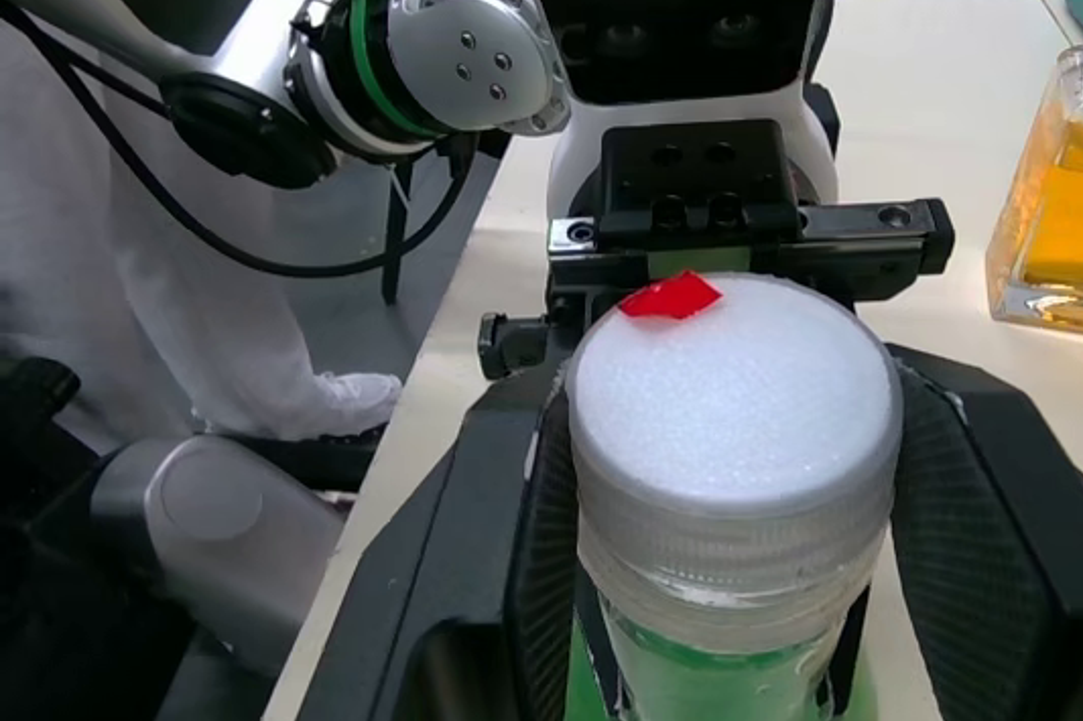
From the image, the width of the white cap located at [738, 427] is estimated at 1.3 inches.
